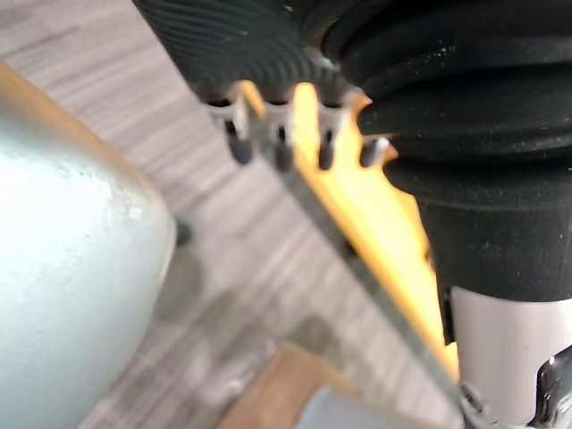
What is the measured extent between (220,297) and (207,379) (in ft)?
0.521

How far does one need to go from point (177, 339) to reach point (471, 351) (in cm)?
55.6

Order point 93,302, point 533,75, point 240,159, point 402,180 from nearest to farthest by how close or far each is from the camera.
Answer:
point 533,75
point 402,180
point 93,302
point 240,159

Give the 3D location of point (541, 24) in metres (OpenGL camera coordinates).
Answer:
(0.034, 0.027, -0.037)

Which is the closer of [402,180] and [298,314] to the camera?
[402,180]

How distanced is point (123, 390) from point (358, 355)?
1.884ft

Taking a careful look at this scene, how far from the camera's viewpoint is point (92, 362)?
101 millimetres

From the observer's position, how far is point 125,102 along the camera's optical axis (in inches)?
19.97

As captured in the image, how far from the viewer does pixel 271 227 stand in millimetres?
654

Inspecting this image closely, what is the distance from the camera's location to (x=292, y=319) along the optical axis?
0.661 m

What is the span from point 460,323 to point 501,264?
0.020 metres

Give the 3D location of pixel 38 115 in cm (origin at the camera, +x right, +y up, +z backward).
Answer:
(-8.7, 3.5, -9.0)

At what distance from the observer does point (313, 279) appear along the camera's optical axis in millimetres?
708

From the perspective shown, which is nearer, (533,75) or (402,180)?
(533,75)

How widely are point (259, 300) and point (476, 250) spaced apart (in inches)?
23.58

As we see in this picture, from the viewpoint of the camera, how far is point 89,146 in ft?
0.342

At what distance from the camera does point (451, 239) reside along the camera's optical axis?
0.204ft

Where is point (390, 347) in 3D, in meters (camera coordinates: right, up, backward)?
(0.293, -0.392, -0.845)

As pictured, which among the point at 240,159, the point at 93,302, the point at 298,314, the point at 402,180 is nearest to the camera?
the point at 402,180

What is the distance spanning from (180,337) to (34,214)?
1.675 ft

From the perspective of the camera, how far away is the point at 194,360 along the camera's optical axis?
0.526 m

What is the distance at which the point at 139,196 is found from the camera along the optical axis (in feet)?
0.392
